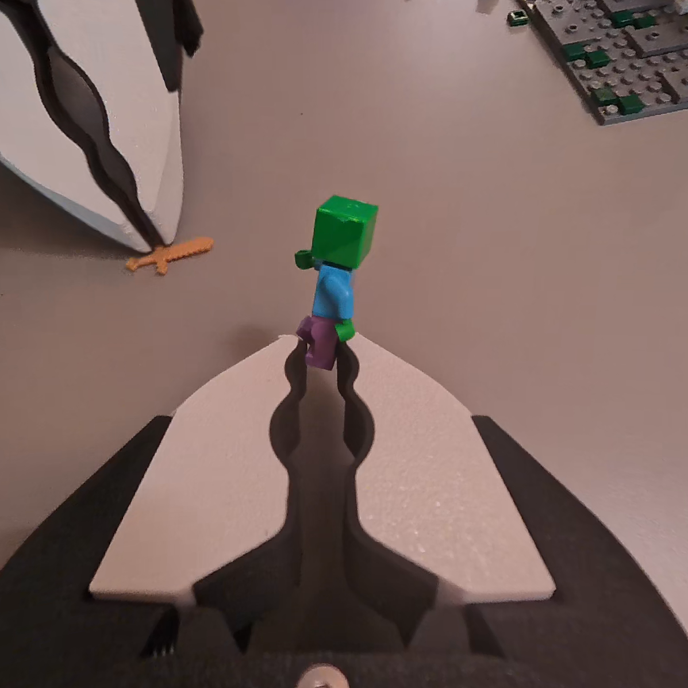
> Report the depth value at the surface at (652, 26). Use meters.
0.237 m
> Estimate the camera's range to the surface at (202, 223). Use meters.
0.197 m
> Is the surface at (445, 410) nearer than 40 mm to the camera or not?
nope
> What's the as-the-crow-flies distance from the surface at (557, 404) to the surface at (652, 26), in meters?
0.201 m
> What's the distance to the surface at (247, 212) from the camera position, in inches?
7.8 in
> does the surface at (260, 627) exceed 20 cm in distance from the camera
nope
